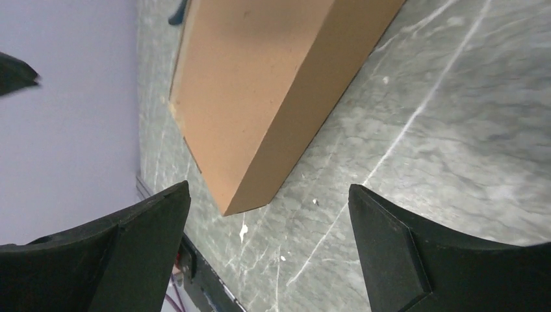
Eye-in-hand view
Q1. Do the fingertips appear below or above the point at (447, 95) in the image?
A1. The fingertips appear below the point at (447, 95) in the image.

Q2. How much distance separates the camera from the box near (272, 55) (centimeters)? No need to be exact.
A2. Depth: 21 centimetres.

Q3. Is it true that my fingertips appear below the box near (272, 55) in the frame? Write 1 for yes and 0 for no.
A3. 1.

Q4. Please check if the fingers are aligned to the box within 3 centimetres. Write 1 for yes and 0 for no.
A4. 1

